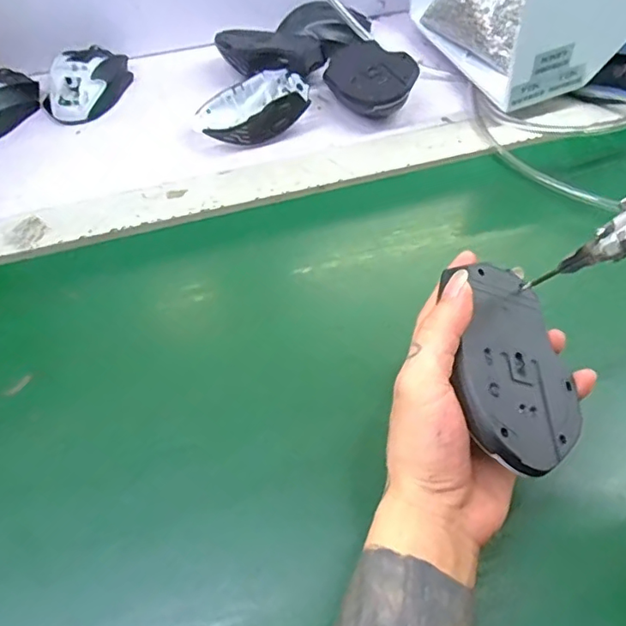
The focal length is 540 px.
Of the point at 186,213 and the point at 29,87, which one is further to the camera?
the point at 29,87

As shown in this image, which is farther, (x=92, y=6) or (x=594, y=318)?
(x=92, y=6)

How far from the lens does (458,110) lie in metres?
0.56

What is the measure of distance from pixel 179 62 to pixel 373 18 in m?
0.25

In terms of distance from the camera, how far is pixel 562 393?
28.0 cm

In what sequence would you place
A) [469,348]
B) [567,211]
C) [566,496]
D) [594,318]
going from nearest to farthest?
1. [469,348]
2. [566,496]
3. [594,318]
4. [567,211]

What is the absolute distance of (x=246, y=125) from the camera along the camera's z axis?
1.654ft

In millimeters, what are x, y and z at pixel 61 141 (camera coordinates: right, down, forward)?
(-251, -171, 535)

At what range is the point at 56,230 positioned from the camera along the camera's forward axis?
45.7 cm

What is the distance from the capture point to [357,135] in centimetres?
53.6

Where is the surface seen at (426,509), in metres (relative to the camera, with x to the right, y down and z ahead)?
(0.052, 0.090, 0.246)

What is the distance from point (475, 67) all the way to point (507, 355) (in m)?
0.42

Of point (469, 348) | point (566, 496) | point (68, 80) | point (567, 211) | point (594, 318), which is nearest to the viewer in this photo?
point (469, 348)

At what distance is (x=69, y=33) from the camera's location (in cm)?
61.0

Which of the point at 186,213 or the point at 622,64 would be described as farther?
the point at 622,64

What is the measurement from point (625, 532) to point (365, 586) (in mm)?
169

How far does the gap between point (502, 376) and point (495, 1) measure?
44.0cm

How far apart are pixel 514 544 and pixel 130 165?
44.2 centimetres

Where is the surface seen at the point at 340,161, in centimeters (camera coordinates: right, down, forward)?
(2.6, -14.4, 51.1)

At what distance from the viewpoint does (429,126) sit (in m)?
0.54

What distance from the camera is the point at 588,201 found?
1.503ft

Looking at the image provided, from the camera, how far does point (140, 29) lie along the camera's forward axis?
632mm

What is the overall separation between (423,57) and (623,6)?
21.4 cm
